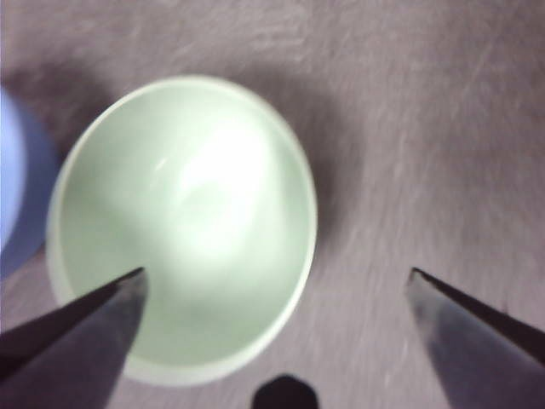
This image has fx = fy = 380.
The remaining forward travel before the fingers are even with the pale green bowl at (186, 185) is 10.7 centimeters.
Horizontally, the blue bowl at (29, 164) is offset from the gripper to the left.
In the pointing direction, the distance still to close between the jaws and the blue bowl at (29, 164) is 10.4 centimeters.
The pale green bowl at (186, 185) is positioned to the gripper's left.
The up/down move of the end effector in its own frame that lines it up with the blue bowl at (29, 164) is 1.5 centimeters up.
